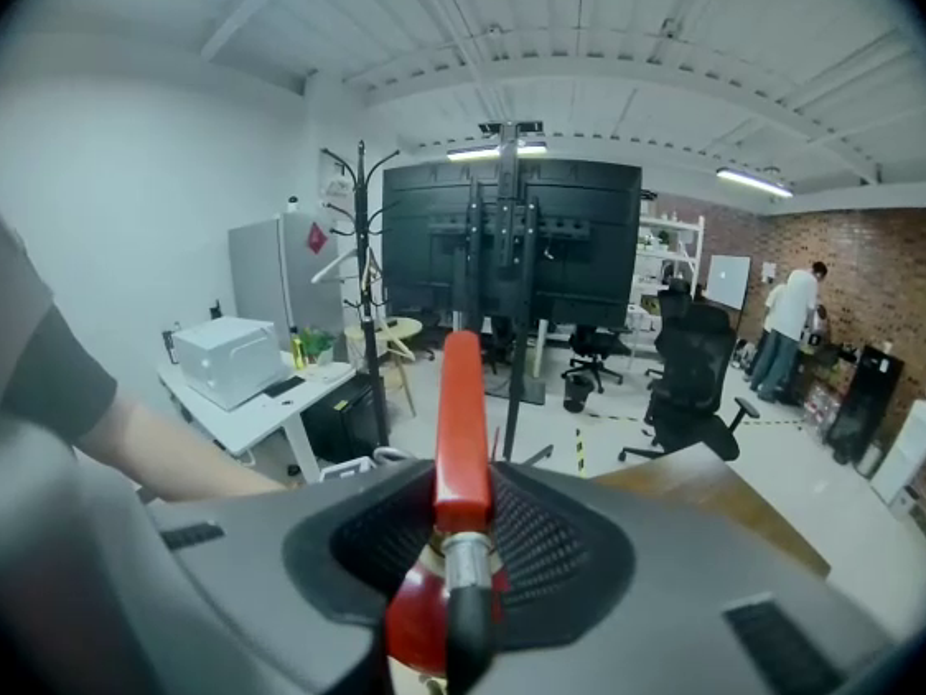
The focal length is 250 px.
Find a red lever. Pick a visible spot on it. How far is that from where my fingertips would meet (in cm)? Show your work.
Where the fingertips would meet: at (447, 447), depth ≈ 10.7 cm
Red lever: at (462, 470), depth ≈ 10.4 cm
Forward = object depth − fingertip depth = 10.4 − 10.7 = -0.3 cm
Right of the fingertips ≈ 0.7 cm
Down from the fingertips ≈ 1.0 cm
Straight-line distance = √(forward² + right² + down²) = √((-0.3)² + 0.7² + 1.0²) = 1.3 cm
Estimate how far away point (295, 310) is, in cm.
126.5
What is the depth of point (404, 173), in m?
1.082
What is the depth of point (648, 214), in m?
2.533
